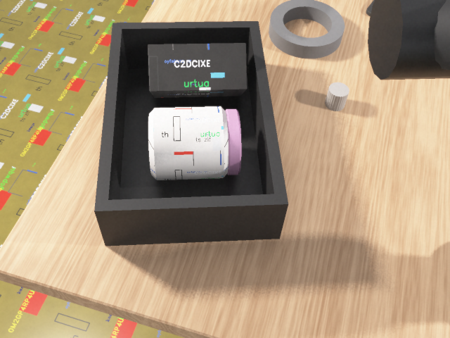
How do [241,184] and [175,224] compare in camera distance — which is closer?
[175,224]

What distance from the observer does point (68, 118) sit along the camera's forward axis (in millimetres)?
1930

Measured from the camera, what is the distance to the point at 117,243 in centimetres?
58.4

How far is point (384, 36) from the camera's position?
0.51 metres

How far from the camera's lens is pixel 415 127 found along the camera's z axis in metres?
0.71

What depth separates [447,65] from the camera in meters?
0.48

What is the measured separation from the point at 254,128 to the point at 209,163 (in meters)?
0.13

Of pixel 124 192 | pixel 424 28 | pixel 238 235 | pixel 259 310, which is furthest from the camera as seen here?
pixel 124 192

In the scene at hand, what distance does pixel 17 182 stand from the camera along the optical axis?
5.754ft

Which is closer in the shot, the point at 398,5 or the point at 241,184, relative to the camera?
the point at 398,5

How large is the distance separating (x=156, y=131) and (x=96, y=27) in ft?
5.99

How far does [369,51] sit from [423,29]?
8.7cm

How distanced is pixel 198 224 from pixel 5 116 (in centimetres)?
159.6

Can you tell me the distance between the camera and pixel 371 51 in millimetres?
542

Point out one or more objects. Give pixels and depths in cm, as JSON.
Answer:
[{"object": "jar", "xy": [194, 143], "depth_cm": 57.7}]

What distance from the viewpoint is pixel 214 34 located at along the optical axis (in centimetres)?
71.3

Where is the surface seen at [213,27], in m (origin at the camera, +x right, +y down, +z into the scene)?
(-0.016, -0.192, 0.704)

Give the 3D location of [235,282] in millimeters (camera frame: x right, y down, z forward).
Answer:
(11, 124, 566)
